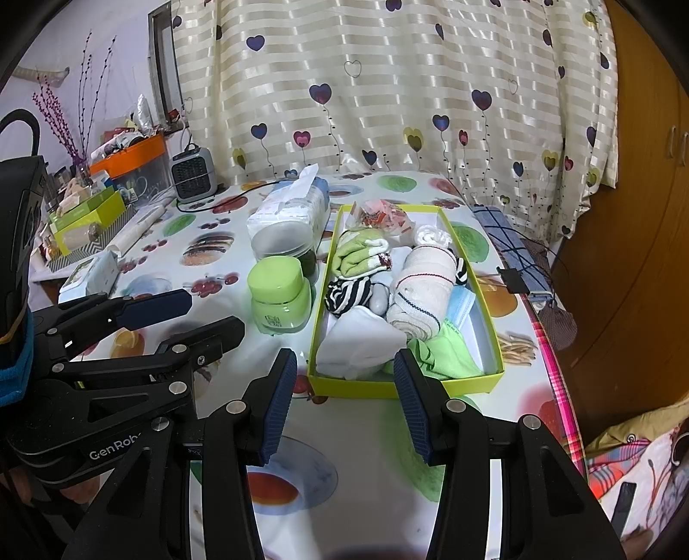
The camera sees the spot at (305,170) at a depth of 15.3 inches.
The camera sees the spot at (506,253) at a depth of 24.1 inches.
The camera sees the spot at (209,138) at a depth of 23.4 inches.
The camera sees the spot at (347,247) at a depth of 9.1 inches.
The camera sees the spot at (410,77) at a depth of 20.1 inches.
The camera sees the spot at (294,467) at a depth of 6.3 inches.
